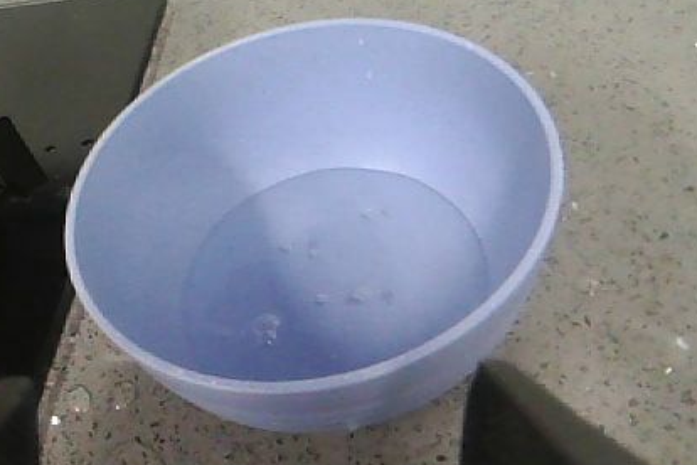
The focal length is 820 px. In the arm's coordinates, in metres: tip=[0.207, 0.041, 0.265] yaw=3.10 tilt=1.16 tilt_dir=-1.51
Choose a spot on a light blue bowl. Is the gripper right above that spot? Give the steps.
Light blue bowl: at (310, 223)
Going straight down, the gripper lands: below the picture
Gap right in the picture ≈ -0.006 m
Gap up in the picture ≈ 0.156 m
Picture right, in the arm's axes = (cos(yaw), sin(yaw)) = (cos(3.10), sin(3.10)) = (-0.999, 0.042)
Picture up, in the arm's axes = (-sin(yaw), cos(yaw)) = (-0.042, -0.999)
Move = gap right × picture right + gap up × picture up = -0.006 × (-0.999, 0.042) + 0.156 × (-0.042, -0.999) = (-0.001, -0.156) m
Goal = tip + move = (0.207, 0.041) + (-0.001, -0.156) = (0.206, -0.115) m
Distance to move = √((-0.001)² + (-0.156)²) = 0.156 m
Lined up (within 0.02 m)? 0.156 ≥ 0.02, so no
